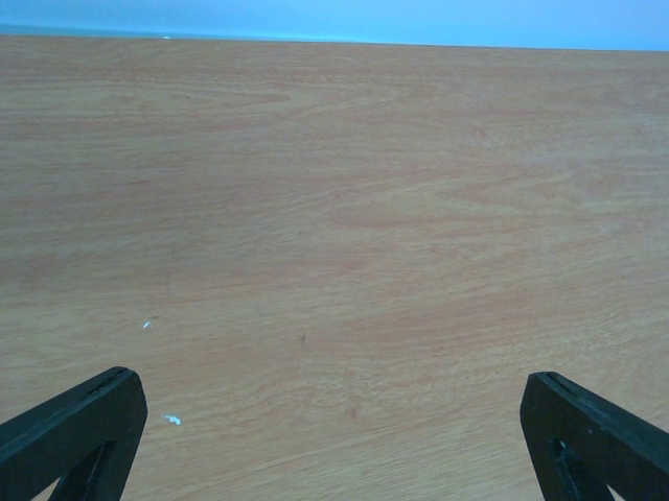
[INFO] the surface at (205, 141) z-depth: 319 mm
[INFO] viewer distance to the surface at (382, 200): 333 mm
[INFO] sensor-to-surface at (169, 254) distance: 279 mm
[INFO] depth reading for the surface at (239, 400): 253 mm
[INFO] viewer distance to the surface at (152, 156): 304 mm
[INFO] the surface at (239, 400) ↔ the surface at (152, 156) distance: 188 mm
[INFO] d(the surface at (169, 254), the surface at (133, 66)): 169 mm
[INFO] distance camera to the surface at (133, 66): 331 mm
